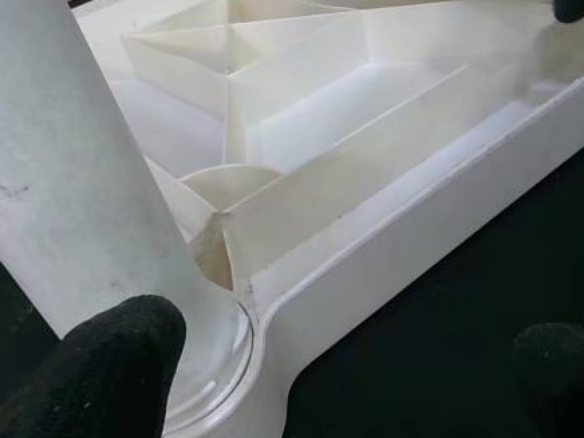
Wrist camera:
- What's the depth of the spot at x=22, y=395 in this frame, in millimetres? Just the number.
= 67
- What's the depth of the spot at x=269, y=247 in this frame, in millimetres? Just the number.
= 217
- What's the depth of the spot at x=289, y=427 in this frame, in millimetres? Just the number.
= 167
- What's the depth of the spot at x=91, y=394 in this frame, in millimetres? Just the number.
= 69
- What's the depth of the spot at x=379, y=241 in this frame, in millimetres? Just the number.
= 166
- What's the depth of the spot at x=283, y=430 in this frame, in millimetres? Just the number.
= 162
